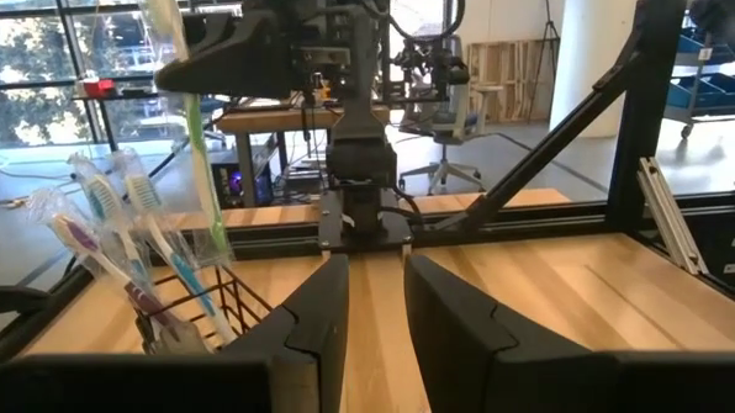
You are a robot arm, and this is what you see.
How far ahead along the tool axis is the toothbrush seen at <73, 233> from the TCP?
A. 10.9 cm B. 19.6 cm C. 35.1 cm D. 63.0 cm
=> A.
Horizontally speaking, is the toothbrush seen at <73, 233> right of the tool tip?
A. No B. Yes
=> A.
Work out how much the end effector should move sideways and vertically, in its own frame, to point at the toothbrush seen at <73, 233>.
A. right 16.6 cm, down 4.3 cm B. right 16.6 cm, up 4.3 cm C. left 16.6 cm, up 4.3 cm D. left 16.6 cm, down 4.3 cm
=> D.
